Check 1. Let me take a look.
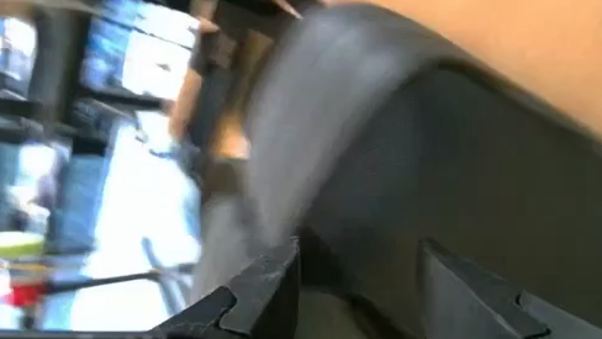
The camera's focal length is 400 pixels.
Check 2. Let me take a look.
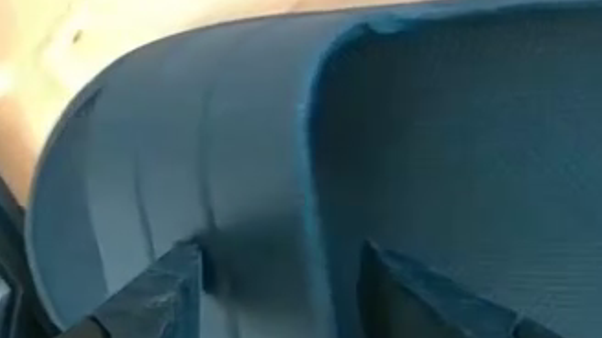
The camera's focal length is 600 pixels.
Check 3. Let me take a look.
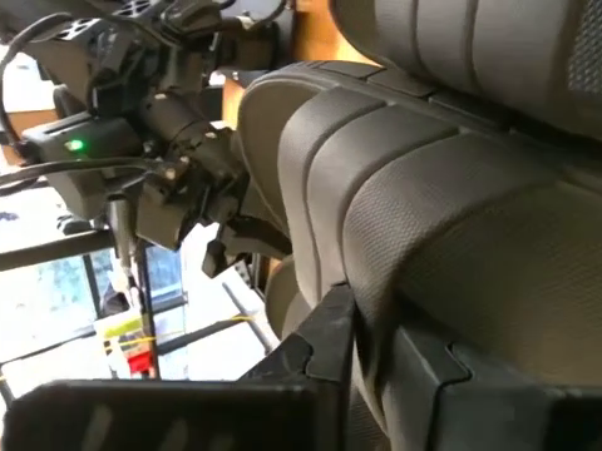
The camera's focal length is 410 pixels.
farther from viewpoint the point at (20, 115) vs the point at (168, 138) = the point at (20, 115)
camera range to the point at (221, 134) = 0.340m
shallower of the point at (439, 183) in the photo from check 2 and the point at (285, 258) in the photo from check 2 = the point at (285, 258) in the photo from check 2
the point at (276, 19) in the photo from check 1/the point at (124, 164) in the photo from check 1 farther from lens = the point at (124, 164) in the photo from check 1
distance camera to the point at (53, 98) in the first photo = 0.822m
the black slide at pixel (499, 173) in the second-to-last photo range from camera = 0.129m
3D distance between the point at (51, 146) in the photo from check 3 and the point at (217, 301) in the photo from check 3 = 3.453m
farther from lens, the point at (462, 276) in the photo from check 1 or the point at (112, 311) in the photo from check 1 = the point at (112, 311) in the photo from check 1
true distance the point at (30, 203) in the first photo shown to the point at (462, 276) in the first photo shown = 2.575m
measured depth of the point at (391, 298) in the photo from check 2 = 0.083m
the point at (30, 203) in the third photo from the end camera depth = 2.184m
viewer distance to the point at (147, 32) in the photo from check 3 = 0.369m
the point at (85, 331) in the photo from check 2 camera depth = 0.065m
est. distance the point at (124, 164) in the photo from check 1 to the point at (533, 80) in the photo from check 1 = 3.255m
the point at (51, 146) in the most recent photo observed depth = 0.308m
